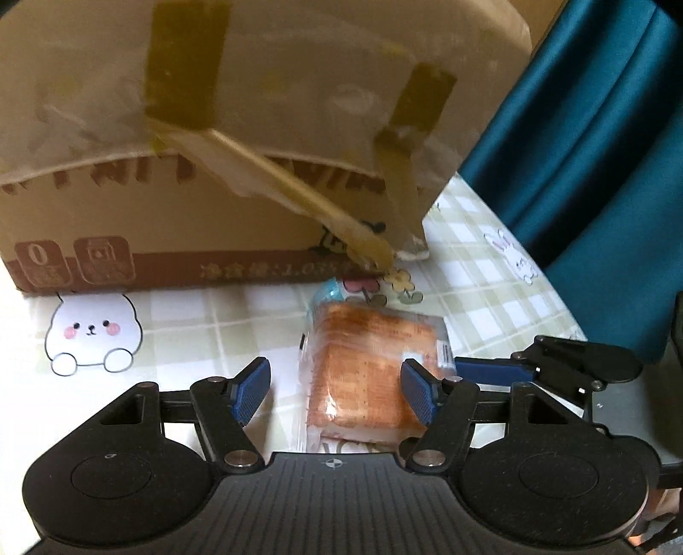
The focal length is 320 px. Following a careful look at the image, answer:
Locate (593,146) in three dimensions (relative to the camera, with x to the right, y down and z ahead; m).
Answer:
(0.432, -0.242, 0.365)

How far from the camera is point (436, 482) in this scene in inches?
2.07

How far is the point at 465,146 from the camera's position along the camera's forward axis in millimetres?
171

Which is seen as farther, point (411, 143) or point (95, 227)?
point (411, 143)

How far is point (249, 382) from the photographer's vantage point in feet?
0.36

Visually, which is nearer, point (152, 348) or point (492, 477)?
point (492, 477)

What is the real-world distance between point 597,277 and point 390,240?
40.1cm

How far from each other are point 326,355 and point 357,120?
0.12 metres

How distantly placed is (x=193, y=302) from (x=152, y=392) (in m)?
0.12

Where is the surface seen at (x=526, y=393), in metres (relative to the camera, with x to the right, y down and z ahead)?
(0.059, 0.032, 0.082)

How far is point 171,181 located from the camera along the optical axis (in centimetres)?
12.5

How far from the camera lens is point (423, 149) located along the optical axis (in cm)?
16.2

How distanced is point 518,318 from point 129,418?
35.7 centimetres

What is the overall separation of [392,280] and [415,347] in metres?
0.10

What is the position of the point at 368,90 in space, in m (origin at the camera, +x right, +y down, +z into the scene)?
(0.014, -0.089, 0.122)

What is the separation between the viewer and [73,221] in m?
0.12

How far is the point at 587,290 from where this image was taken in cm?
39.3

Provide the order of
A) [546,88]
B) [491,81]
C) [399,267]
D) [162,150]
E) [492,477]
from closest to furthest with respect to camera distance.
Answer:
[492,477] → [162,150] → [491,81] → [399,267] → [546,88]

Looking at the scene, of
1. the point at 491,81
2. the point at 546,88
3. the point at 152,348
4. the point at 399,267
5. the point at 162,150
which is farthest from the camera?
the point at 546,88

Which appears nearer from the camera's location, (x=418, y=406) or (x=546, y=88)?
(x=418, y=406)

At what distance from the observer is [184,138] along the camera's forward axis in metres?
0.11

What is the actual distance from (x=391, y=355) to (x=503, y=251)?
0.32 metres

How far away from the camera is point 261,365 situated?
0.420 ft
